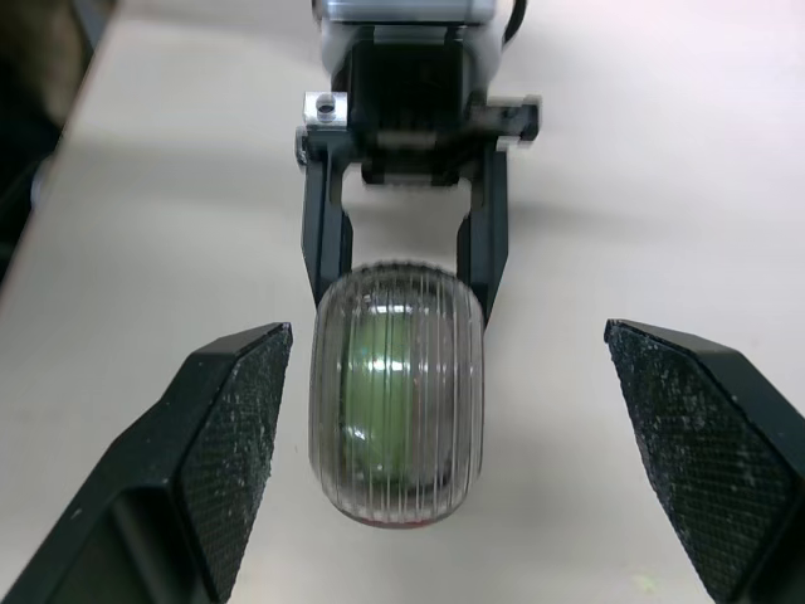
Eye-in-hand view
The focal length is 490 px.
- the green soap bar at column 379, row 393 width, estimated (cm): 1.7
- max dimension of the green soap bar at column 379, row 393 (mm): 43
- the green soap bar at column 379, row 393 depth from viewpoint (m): 0.125
